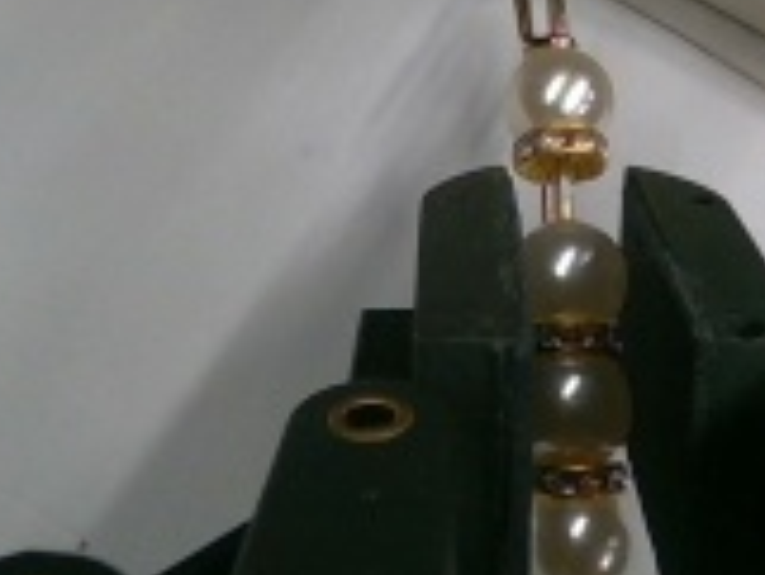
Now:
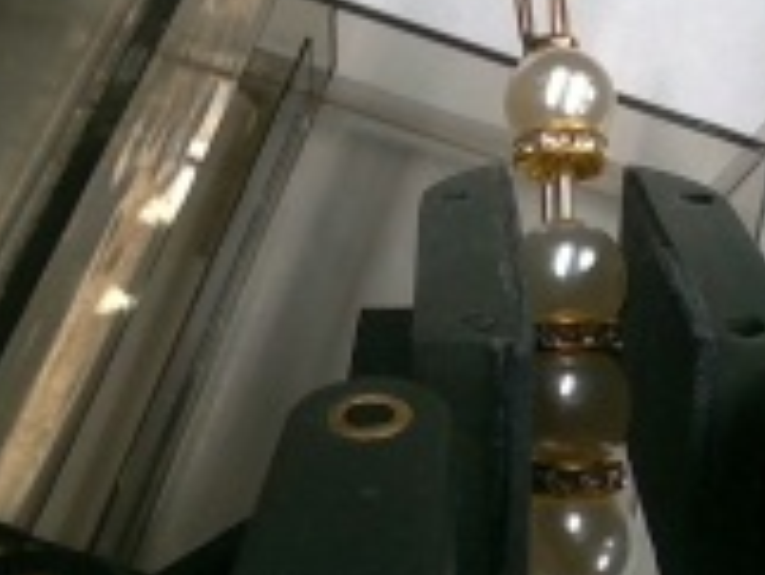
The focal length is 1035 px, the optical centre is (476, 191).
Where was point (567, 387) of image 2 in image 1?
moved
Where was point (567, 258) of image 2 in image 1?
moved
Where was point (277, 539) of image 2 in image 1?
on the gripper
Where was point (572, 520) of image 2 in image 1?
moved
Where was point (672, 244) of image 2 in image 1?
on the gripper
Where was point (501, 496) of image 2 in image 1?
on the gripper
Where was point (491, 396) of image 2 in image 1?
on the gripper
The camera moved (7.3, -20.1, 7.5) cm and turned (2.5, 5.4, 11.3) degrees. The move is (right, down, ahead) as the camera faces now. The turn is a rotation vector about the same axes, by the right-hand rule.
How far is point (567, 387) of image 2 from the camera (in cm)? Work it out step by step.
In image 1: it moved, so can't triangulate
Depth ≈ 9.2 cm
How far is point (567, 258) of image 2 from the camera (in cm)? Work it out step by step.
In image 1: it moved, so can't triangulate
Depth ≈ 9.7 cm
